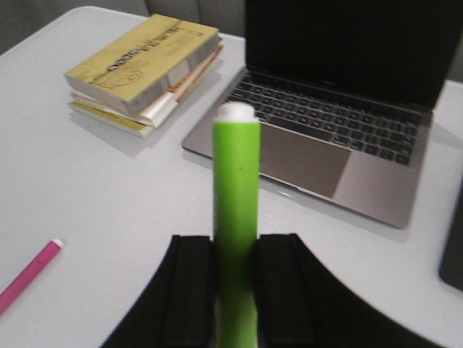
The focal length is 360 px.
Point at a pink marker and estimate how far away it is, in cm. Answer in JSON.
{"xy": [13, 293], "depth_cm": 37.5}
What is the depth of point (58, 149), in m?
0.533
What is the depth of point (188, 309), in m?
0.081
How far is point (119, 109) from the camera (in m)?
0.522
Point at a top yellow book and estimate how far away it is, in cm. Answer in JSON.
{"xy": [137, 68], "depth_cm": 53.6}
